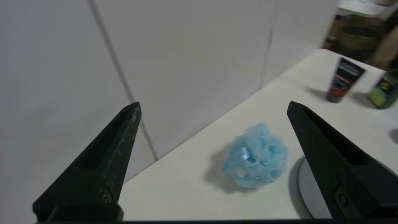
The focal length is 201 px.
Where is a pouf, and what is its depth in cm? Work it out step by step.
Location: (255, 156)
Opposite edges: (234, 180), (278, 137)
Size in the image = √((278 − 234)² + (180 − 137)²) = 62 px
True size ≈ 12.7 cm
Depth = focal length × true size / size in the image = 201 × 12.7 / 62 = 41.2 cm
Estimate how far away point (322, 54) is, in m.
0.762
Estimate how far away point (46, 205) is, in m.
0.060
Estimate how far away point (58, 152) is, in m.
0.340
